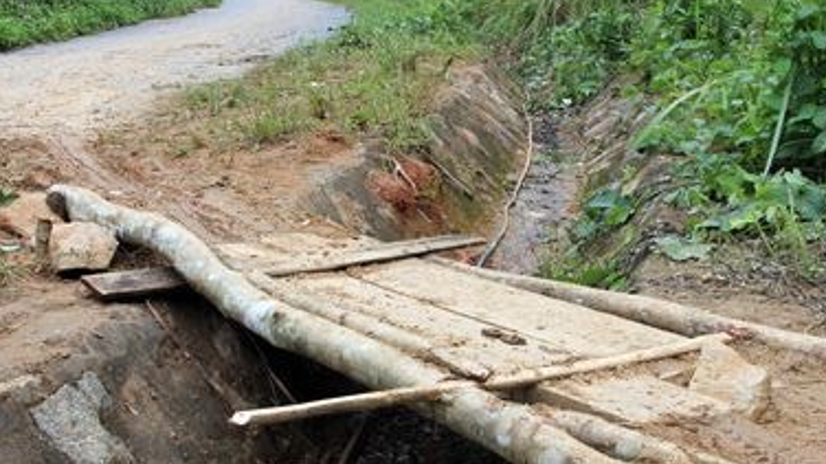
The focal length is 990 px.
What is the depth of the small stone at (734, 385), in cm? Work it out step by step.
Edge pixels: (694, 362), (771, 400)
True size ~ 22.5 cm
Size in pixels = sqrt((771 - 694)**2 + (400 - 362)**2) = 86 px
Depth = focal length * true size / size in pixels = 990 * 22.5 / 86 = 259.0 cm
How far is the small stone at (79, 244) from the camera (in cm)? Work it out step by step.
Edge pixels: (48, 246), (118, 246)
True size ~ 24.4 cm
Size in pixels = 118 - 48 = 70 px
Depth = focal length * true size / size in pixels = 990 * 24.4 / 70 = 345.1 cm
